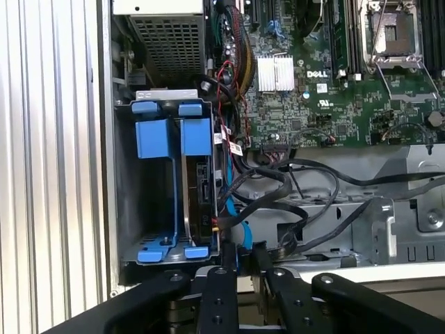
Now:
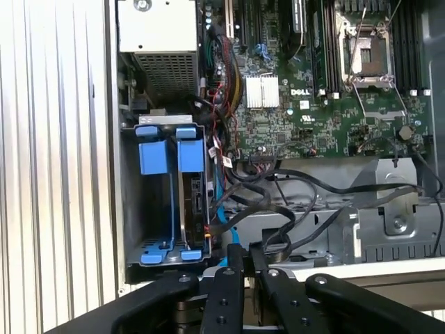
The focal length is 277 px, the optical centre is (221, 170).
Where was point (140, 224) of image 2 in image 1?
[139, 217]
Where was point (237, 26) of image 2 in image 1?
[248, 2]
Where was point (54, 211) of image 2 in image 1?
[49, 204]
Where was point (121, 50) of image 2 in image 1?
[115, 12]
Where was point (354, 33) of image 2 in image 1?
[377, 8]
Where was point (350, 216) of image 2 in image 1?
[383, 208]
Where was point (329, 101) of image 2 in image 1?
[349, 83]
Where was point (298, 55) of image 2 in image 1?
[315, 32]
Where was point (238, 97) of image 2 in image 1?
[249, 77]
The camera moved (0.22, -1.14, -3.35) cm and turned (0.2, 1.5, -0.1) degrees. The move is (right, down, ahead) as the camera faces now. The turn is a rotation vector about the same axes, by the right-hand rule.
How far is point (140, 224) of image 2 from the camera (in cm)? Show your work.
Match in image 1: (139, 217)
Lens distortion: small
Corrected for the turn = (139, 217) rotated by (-0.2, -1.5, 0.1) degrees = (131, 218)
Disparity in x = 131 − 140 = -9 px, too small to triangulate
Estimated depth ≈ 27.8 cm
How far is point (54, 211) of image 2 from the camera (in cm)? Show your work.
Match in image 1: (49, 204)
Lens distortion: small
Corrected for the turn = (49, 204) rotated by (-0.2, -1.5, 0.1) degrees = (39, 205)
Disparity in x = 39 − 54 = -15 px
Pixels from centre = 39 − 221 = -182 px
Depth = (focal length × move right − pixels from centre × move ahead) / disparity = (277 × 0.22 − (-182) × (-3.35)) / (-15) = (60.94 − 609.7) / (-15) = -548.76 / (-15) = 36.6 cm
